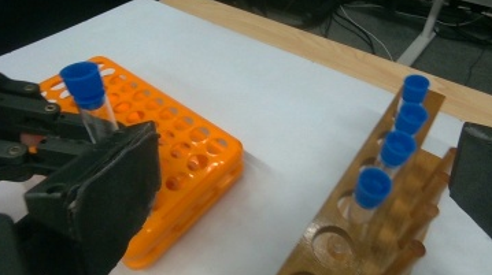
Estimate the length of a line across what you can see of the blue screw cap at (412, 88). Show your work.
Physical span ≈ 1.4 cm
Edge pixels: (403, 85), (425, 92)
Apparent span = √((425 - 403)² + (92 - 85)²) = 23 px
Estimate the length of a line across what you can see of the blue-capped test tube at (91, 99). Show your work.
Physical span ≈ 1.3 cm
Edge pixels: (77, 106), (104, 93)
Apparent span = √((104 - 77)² + (106 - 93)²) = 30 px
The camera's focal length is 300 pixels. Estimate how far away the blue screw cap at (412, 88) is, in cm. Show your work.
Distance from the camera = focal length × physical span / apparent span = 300 × 1.4 / 23 = 18.3 cm
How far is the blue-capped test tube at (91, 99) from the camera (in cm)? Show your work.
Distance from the camera = focal length × physical span / apparent span = 300 × 1.3 / 30 = 13.0 cm
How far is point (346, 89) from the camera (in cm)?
38.5
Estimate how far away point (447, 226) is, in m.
0.254
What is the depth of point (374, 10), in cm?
187.3
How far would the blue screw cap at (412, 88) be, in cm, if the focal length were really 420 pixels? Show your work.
Distance from the camera = focal length × physical span / apparent span = 420 × 1.4 / 23 = 25.6 cm
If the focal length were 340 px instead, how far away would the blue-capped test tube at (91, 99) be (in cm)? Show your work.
Distance from the camera = focal length × physical span / apparent span = 340 × 1.3 / 30 = 14.7 cm
